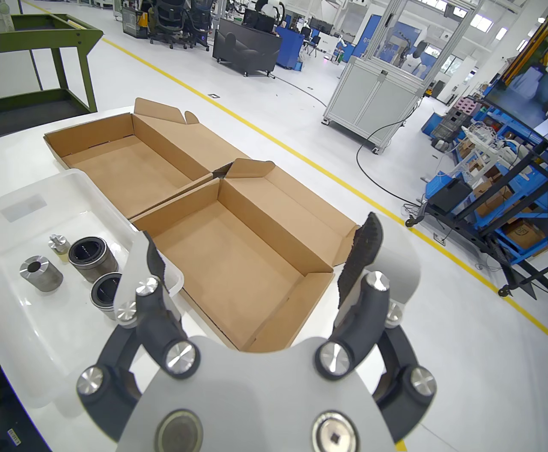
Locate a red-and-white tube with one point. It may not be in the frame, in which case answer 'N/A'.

N/A

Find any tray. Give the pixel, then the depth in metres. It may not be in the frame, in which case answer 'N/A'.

(52, 325), 0.3 metres

